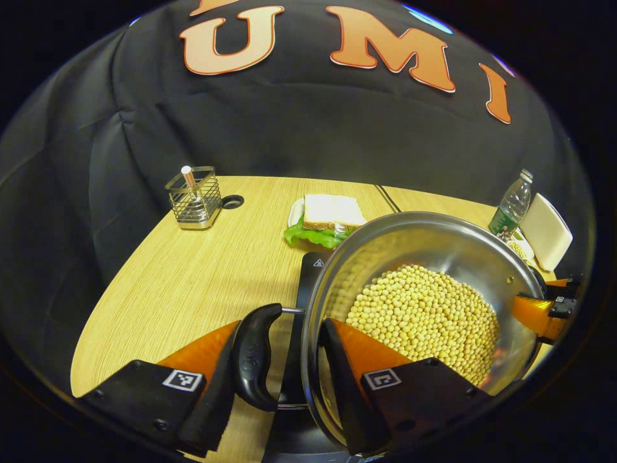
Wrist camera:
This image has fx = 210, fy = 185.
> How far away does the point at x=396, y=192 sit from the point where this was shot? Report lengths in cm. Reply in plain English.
The point at x=396, y=192 has a depth from the camera of 52.8 cm.
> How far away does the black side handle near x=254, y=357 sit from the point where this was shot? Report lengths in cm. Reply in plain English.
The black side handle near x=254, y=357 has a depth from the camera of 8.2 cm.
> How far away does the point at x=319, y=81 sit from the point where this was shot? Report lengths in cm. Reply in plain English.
The point at x=319, y=81 has a depth from the camera of 36.4 cm.
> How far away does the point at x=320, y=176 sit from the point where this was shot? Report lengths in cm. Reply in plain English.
The point at x=320, y=176 has a depth from the camera of 55.6 cm.
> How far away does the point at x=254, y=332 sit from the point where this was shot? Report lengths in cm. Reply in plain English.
The point at x=254, y=332 has a depth from the camera of 10.0 cm.
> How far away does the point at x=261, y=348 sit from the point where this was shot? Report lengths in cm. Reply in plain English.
The point at x=261, y=348 has a depth from the camera of 9.0 cm.
